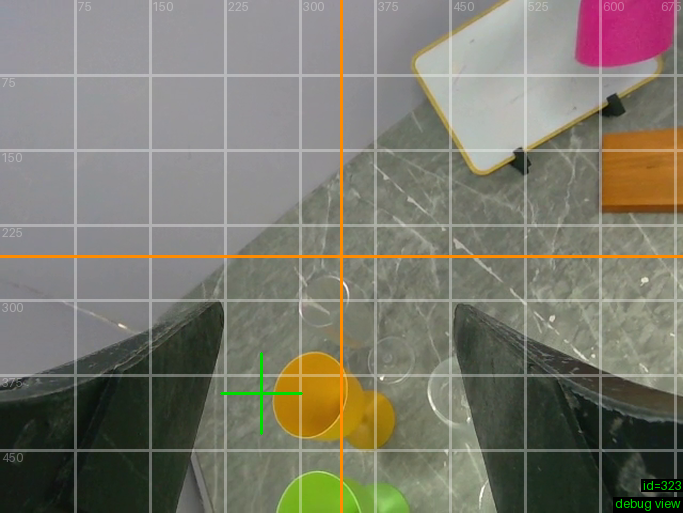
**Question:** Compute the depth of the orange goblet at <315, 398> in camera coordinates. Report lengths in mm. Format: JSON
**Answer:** {"value_mm": 471}

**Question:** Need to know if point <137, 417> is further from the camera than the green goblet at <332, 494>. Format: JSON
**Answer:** {"value": false}

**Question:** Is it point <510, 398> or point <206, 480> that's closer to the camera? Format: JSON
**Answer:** {"value": "point <510, 398>"}

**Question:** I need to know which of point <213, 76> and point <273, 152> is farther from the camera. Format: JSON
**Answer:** {"value": "point <273, 152>"}

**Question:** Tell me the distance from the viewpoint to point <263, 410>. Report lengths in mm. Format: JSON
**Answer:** {"value_mm": 611}

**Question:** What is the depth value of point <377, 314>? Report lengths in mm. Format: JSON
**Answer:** {"value_mm": 610}

